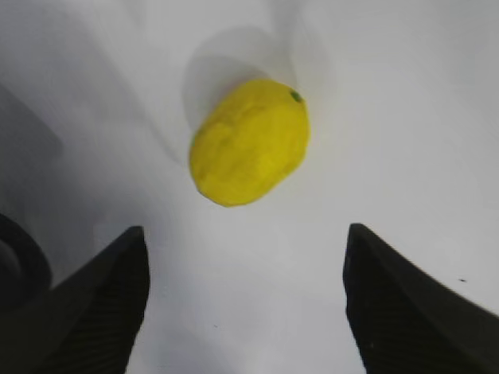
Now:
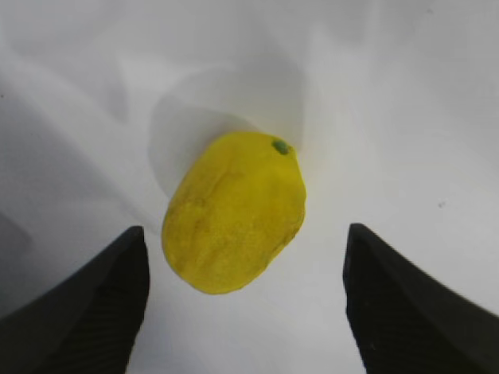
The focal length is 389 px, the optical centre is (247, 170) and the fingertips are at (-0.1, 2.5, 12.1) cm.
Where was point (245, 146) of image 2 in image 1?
[269, 88]
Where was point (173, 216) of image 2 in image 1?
[202, 136]
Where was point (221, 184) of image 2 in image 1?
[247, 112]
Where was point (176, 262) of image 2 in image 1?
[199, 172]
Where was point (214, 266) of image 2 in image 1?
[232, 178]
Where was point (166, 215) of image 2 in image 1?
[196, 135]
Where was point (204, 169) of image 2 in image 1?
[234, 101]
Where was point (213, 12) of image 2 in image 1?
out of view
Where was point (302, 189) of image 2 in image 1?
[307, 131]
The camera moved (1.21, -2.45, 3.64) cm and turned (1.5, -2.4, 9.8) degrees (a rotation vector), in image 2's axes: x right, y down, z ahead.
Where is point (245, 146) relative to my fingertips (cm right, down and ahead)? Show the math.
Same point in image 1: (269, 88)
Lens distortion: small
Without the rotation = (269, 88) rotated by (-1.5, 2.4, -9.8) degrees = (272, 94)
Disparity in y = 94 − 146 = -52 px
Pixels from centre = 94 − 170 = -76 px
Depth = (focal length × move down − pixels from centre × move ahead) ÷ disparity = (389 × (-2.45) − (-76) × 3.64) ÷ (-52) = (-953.05 − (-276.64)) ÷ (-52) = -676.41 ÷ (-52) = 13.0 cm
Right of the camera = (x − centre x) × depth ÷ focal length = (245 − 247) × 13.0 ÷ 389 = -0.1 cm
Down from the camera = (y − centre y) × depth ÷ focal length = (146 − 170) × 13.0 ÷ 389 = -0.8 cm
From the fingertips = (right, down, depth) − fingertips = (-0.1, -0.8, 13.0) − (-0.1, 2.5, 12.1) = (0.0, -3.3, 0.9) cm
Between the fingers? no
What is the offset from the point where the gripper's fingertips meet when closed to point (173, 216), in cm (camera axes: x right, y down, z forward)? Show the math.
Same point in image 1: (202, 136)
Lens distortion: small
Without the rotation = (202, 136) rotated by (-1.5, 2.4, -9.8) degrees = (214, 153)
Disparity in y = 153 − 216 = -63 px
Pixels from centre = 153 − 170 = -17 px
Depth = (focal length × move down − pixels from centre × move ahead) ÷ disparity = (389 × (-2.45) − (-17) × 3.64) ÷ (-63) = (-953.05 − (-61.88)) ÷ (-63) = -891.17 ÷ (-63) = 14.1 cm
Right of the camera = (x − centre x) × depth ÷ focal length = (173 − 247) × 14.1 ÷ 389 = -2.7 cm
Down from the camera = (y − centre y) × depth ÷ focal length = (216 − 170) × 14.1 ÷ 389 = 1.7 cm
From the fingertips = (right, down, depth) − fingertips = (-2.7, 1.7, 14.1) − (-0.1, 2.5, 12.1) = (-2.6, -0.8, 2.0) cm
Between the fingers? no
